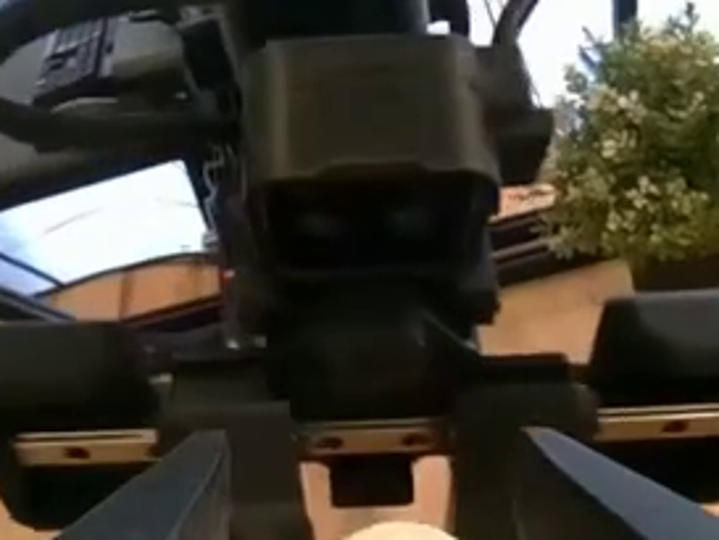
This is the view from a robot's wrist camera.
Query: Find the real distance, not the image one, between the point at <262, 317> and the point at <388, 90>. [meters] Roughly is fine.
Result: about 0.06 meters
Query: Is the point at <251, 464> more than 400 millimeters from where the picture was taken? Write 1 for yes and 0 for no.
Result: 0
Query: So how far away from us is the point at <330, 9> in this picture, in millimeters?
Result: about 230 millimeters
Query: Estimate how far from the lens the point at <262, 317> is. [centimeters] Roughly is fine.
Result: about 20 centimeters
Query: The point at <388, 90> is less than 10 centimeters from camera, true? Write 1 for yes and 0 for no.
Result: 0
